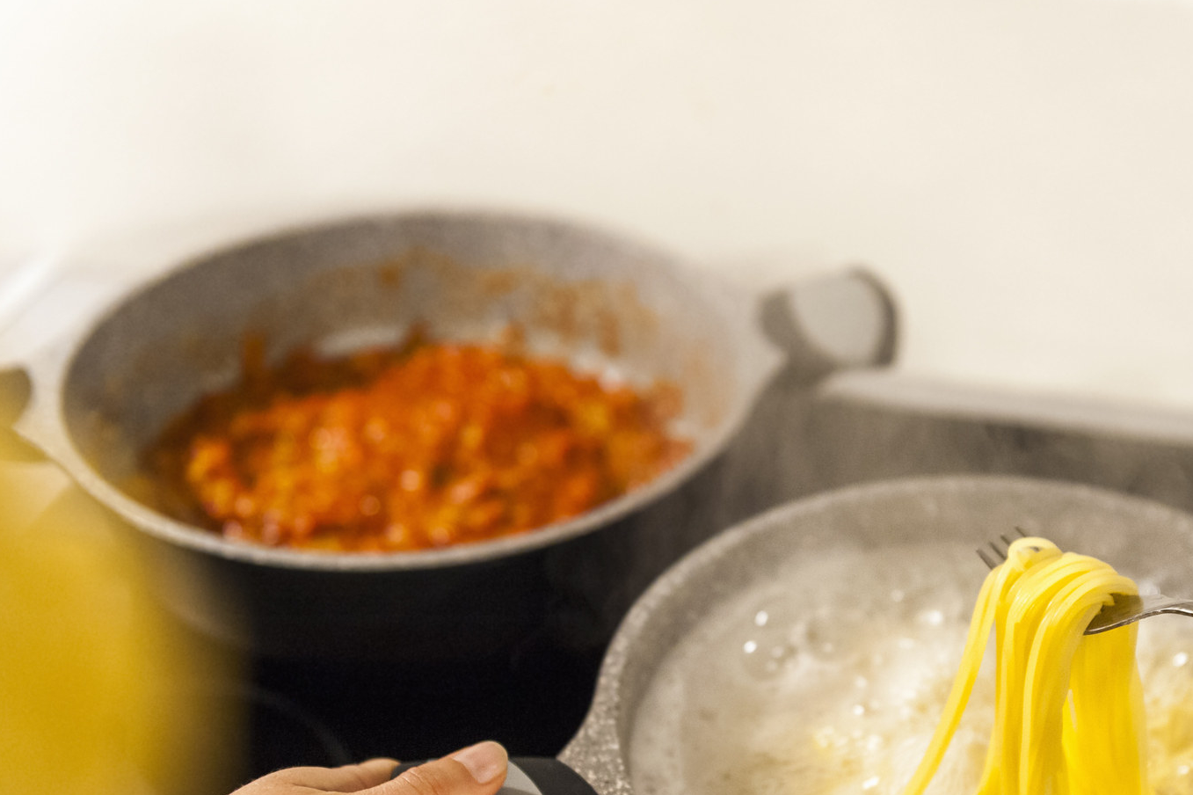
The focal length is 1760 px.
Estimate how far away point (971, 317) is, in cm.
79.7
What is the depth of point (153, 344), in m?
0.743
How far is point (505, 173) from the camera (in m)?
0.819
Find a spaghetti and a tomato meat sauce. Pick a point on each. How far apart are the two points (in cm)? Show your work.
Spaghetti: pixel (1040, 778), depth ≈ 50.8 cm
Tomato meat sauce: pixel (407, 448), depth ≈ 72.6 cm
Gap in the image plane ≈ 25.1 cm
Depth gap = 72.6 − 50.8 = 21.8 cm
Total distance = √(gap in the image plane² + depth gap²) = √(25.1² + 21.8²) = 33.2 cm
